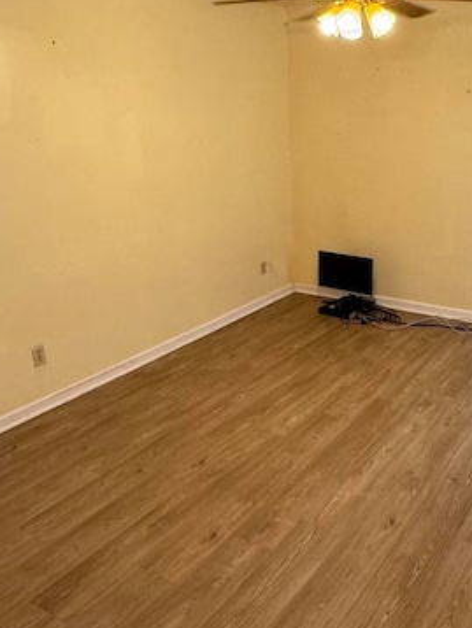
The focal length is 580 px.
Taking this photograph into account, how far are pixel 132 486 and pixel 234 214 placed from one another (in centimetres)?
233

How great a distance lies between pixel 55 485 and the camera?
3.01 m

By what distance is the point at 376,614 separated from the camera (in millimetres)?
2044

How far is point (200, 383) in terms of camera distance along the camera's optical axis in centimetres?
383

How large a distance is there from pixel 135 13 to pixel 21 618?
10.2ft

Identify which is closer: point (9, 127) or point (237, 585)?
point (237, 585)

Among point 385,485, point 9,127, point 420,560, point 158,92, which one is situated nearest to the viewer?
point 420,560

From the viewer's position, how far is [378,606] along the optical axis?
2076 millimetres

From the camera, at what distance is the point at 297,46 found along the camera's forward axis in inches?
180

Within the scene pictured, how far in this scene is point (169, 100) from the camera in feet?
12.8

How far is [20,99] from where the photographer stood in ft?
10.6

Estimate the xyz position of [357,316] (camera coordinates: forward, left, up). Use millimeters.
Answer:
(4568, -993, -8)

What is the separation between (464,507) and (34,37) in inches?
123

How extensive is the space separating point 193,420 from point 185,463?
42cm

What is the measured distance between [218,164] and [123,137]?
33.1 inches

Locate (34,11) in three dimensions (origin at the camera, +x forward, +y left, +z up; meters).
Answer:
(3.17, 0.99, 1.57)

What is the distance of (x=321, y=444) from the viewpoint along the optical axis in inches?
120

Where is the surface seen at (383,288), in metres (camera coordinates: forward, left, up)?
(4.79, -1.27, 0.23)

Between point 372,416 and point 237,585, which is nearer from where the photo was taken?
point 237,585

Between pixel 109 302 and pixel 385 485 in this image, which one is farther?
pixel 109 302

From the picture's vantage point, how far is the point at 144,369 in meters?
4.10

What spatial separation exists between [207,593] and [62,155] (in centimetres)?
240

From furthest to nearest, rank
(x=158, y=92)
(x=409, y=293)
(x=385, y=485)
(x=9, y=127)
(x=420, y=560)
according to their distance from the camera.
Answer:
1. (x=409, y=293)
2. (x=158, y=92)
3. (x=9, y=127)
4. (x=385, y=485)
5. (x=420, y=560)
